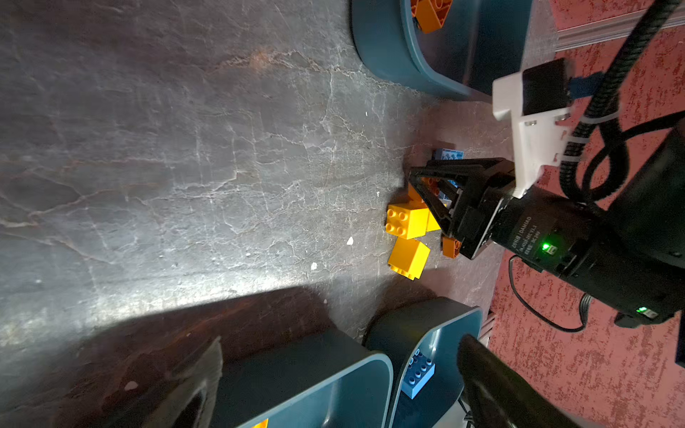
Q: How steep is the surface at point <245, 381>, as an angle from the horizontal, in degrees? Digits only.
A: 78
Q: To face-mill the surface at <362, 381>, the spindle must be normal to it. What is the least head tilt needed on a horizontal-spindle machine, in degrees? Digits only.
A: 6
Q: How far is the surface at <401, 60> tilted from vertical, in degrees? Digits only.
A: 13
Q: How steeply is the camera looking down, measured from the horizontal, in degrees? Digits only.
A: 47
